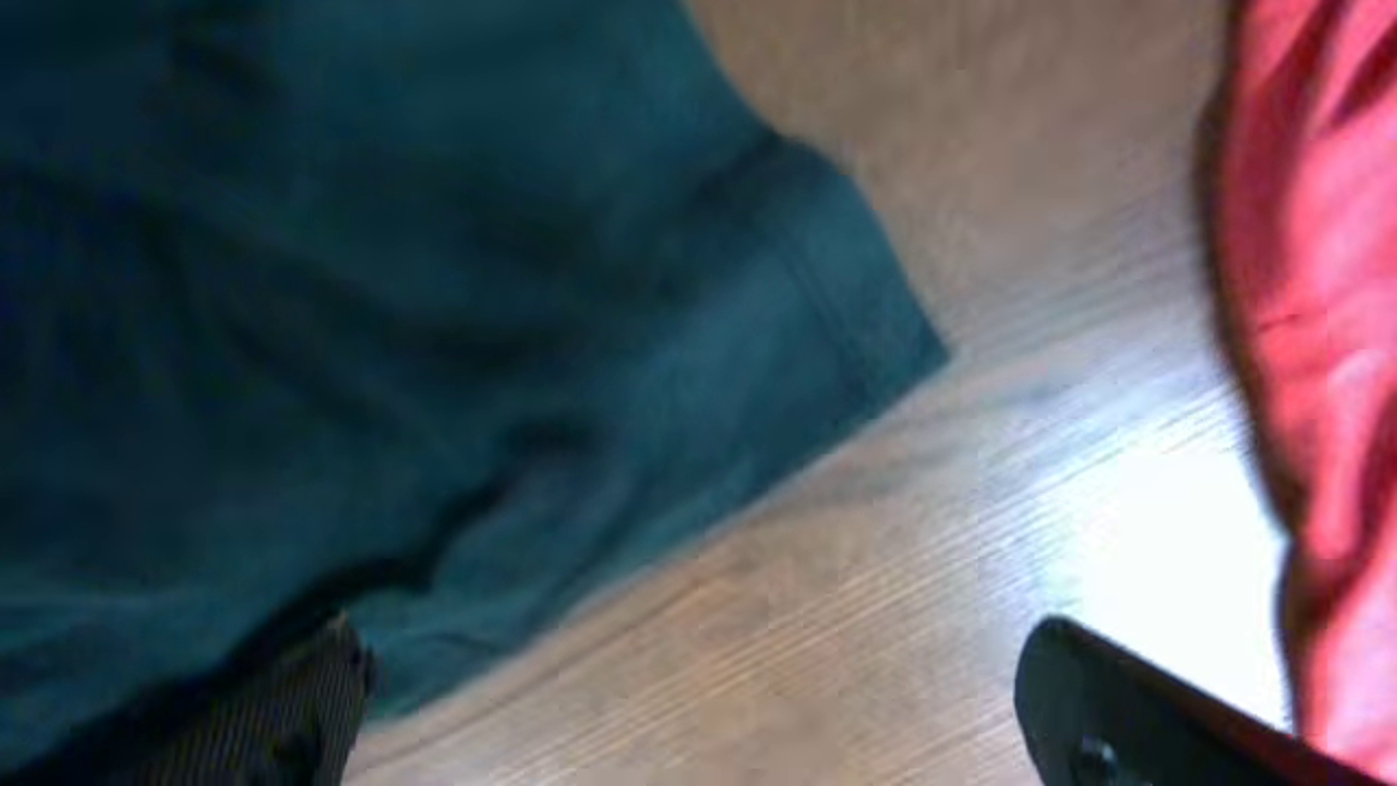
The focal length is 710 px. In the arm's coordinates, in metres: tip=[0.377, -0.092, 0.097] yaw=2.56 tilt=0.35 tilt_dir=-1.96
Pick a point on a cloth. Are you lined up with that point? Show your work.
Cloth: pixel (1306, 210)
Spot straight below the gripper: (719, 486)
Gap right in the picture ≈ 0.137 m
Gap up in the picture ≈ 0.072 m
Picture right, in the arm's axes = (cos(yaw), sin(yaw)) = (cos(2.56), sin(2.56)) = (-0.836, 0.549)
Picture up, in the arm's axes = (-sin(yaw), cos(yaw)) = (-0.549, -0.836)
Move = gap right × picture right + gap up × picture up = 0.137 × (-0.836, 0.549) + 0.072 × (-0.549, -0.836) = (-0.154, 0.015) m
Target = tip + move = (0.377, -0.092) + (-0.154, 0.015) = (0.223, -0.077) m
Distance to move = √((-0.154)² + 0.015²) = 0.155 m
Lined up (within 0.02 m)? 0.155 ≥ 0.02, so no
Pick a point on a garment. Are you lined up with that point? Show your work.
Garment: pixel (452, 306)
Spot straight below the gripper: (719, 486)
Gap right in the picture ≈ -0.074 m
Gap up in the picture ≈ 0.049 m
Picture right, in the arm's axes = (cos(yaw), sin(yaw)) = (cos(2.56), sin(2.56)) = (-0.836, 0.549)
Picture up, in the arm's axes = (-sin(yaw), cos(yaw)) = (-0.549, -0.836)
Move = gap right × picture right + gap up × picture up = -0.074 × (-0.836, 0.549) + 0.049 × (-0.549, -0.836) = (0.035, -0.082) m
Target = tip + move = (0.377, -0.092) + (0.035, -0.082) = (0.412, -0.174) m
Distance to move = √(0.035² + (-0.082)²) = 0.089 m
Lined up (within 0.02 m)? 0.089 ≥ 0.02, so no
